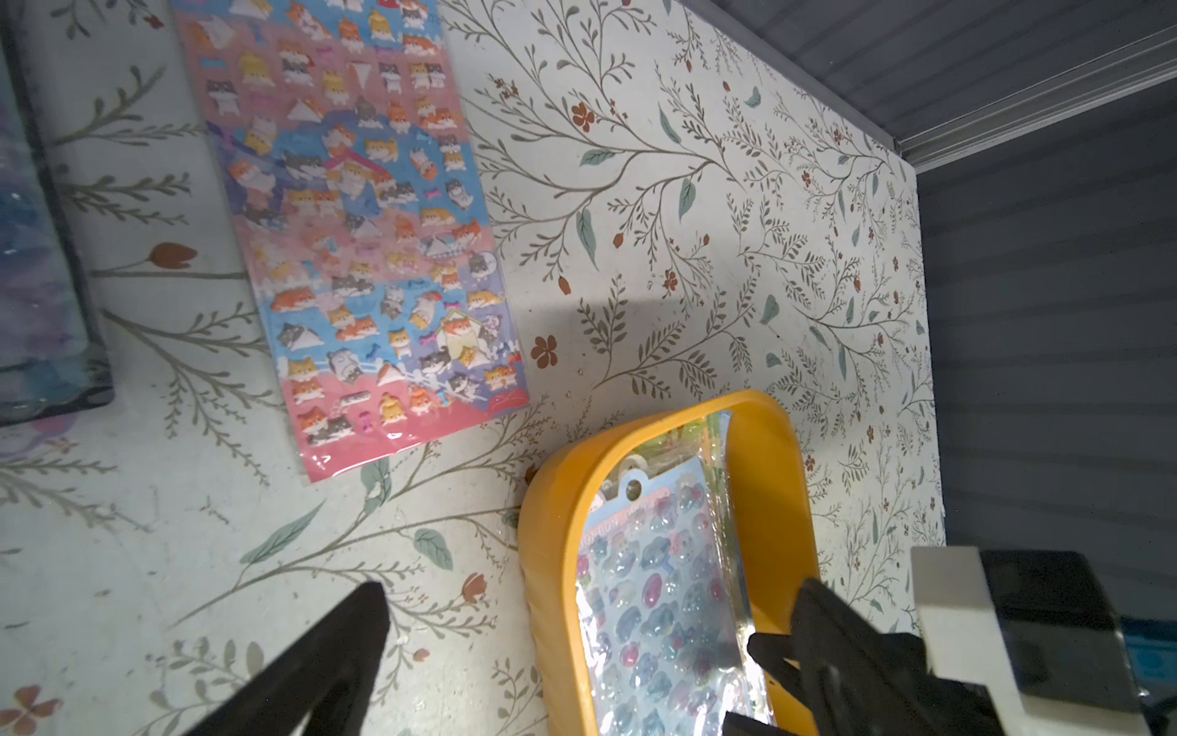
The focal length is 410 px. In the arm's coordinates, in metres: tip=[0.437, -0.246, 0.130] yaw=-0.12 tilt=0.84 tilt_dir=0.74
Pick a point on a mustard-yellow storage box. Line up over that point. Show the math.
Mustard-yellow storage box: at (766, 471)
Spot straight below the gripper: (445, 519)
Offset right in the picture: about 0.168 m
Offset up in the picture: about 0.012 m
Picture right, in the arm's axes = (cos(yaw), sin(yaw)) = (cos(-0.12), sin(-0.12)) = (0.993, -0.120)
Picture up, in the arm's axes = (-sin(yaw), cos(yaw)) = (0.120, 0.993)
Move = offset right * picture right + offset up * picture up = 0.168 * (0.993, -0.120) + 0.012 * (0.120, 0.993) = (0.168, -0.008) m
Goal = tip + move = (0.437, -0.246) + (0.168, -0.008) = (0.605, -0.254) m
Distance to move = sqrt(0.168^2 + (-0.008)^2) = 0.168 m
Already lined up (within 0.02 m)? 0.168 >= 0.02, so no
